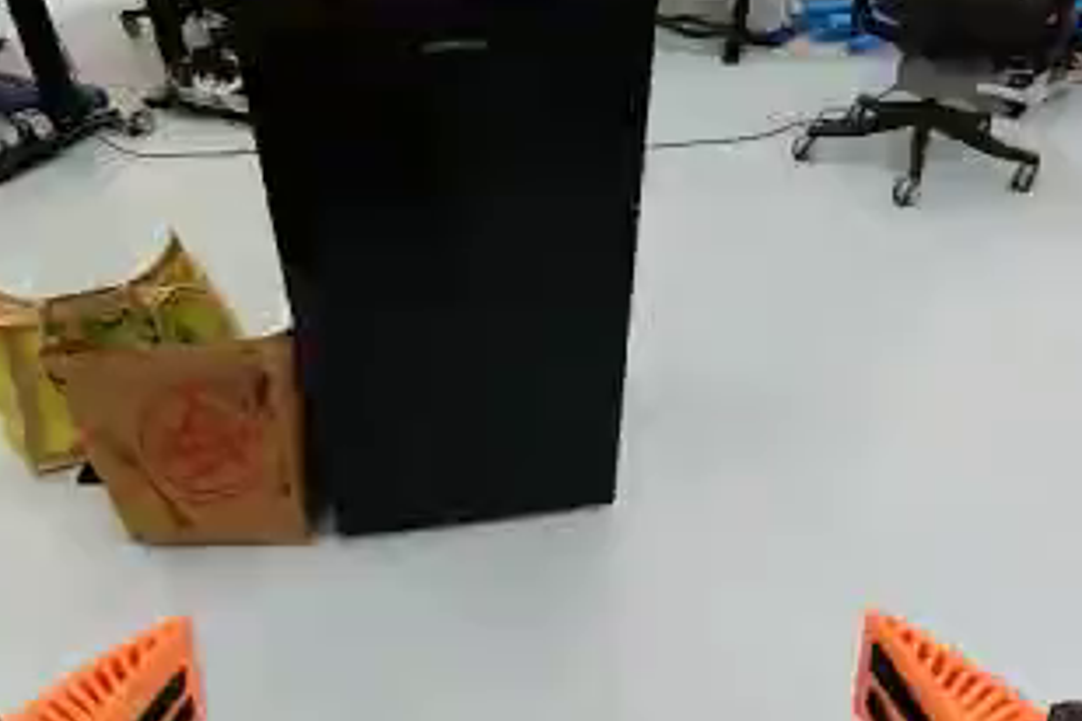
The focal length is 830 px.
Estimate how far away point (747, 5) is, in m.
3.10
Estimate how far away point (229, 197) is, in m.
2.28
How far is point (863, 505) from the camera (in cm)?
133.9
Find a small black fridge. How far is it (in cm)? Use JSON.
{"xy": [442, 68], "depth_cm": 88.9}
